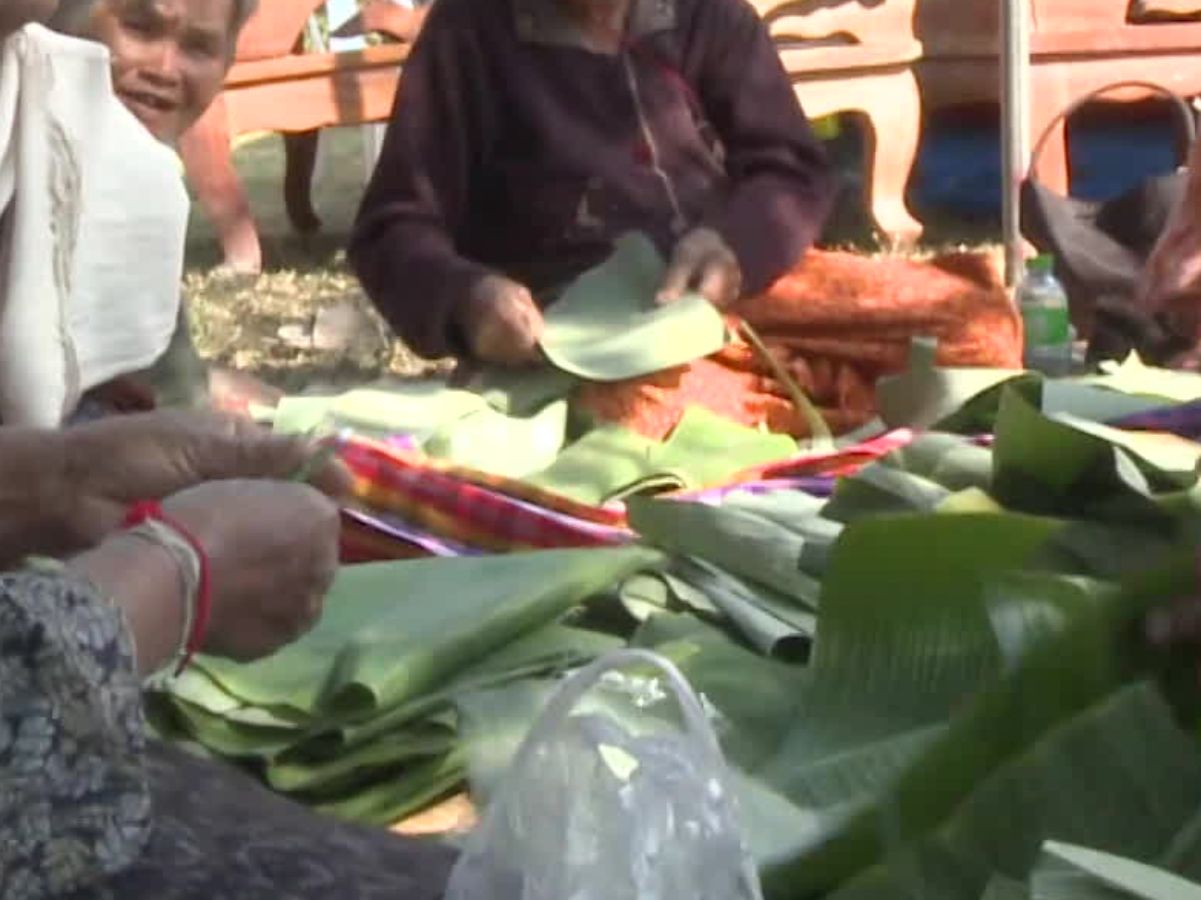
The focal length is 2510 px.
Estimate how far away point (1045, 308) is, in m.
4.45
